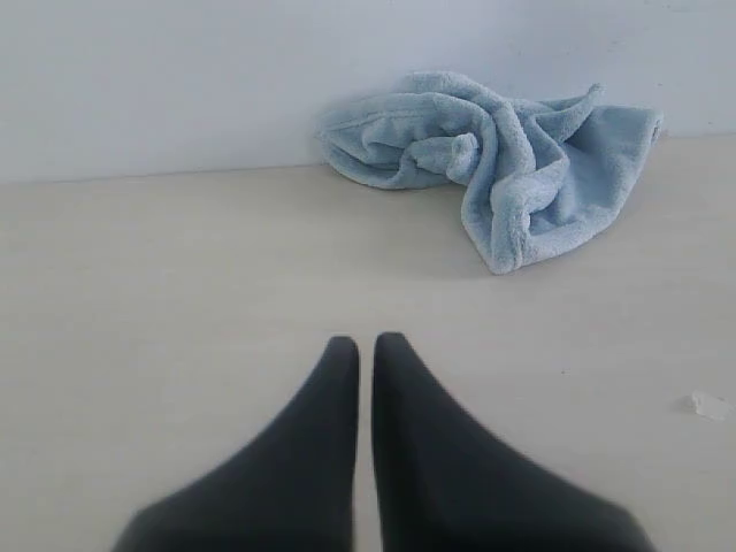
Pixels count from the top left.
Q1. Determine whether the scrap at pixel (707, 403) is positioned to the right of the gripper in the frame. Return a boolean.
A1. true

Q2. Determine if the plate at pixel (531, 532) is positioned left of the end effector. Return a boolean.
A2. not in this picture

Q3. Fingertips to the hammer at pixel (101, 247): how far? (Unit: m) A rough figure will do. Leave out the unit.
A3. hammer not found

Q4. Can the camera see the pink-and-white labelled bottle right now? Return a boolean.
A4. false

